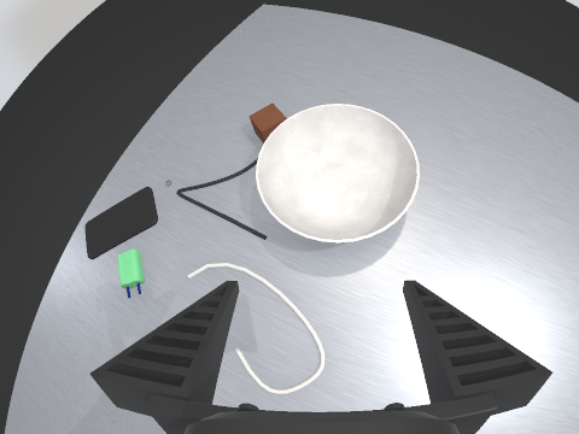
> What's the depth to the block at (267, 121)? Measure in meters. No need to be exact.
Close to 0.41 meters.
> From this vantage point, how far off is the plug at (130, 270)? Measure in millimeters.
It's roughly 370 millimeters from the lens.
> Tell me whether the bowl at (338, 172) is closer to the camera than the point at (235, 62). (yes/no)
Yes
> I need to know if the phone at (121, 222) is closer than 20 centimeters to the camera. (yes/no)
No
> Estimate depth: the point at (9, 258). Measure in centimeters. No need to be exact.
Close to 158 centimeters.
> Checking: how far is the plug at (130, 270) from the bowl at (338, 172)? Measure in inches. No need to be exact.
approx 12 inches
